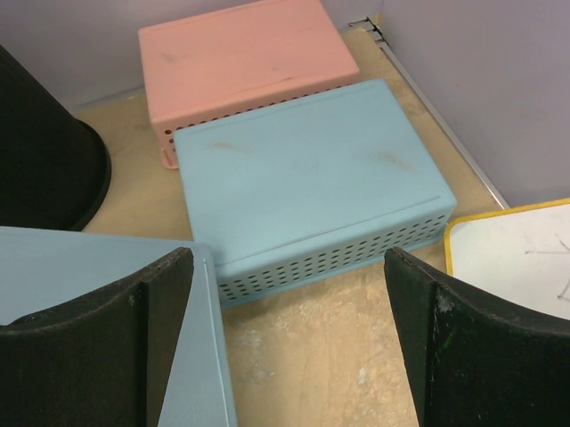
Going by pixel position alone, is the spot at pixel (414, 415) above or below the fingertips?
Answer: below
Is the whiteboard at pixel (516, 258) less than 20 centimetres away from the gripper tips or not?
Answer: no
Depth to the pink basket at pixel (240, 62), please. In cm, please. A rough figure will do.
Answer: 45 centimetres
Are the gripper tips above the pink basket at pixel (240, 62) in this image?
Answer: no
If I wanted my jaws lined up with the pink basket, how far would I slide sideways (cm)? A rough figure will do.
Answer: 7 centimetres left
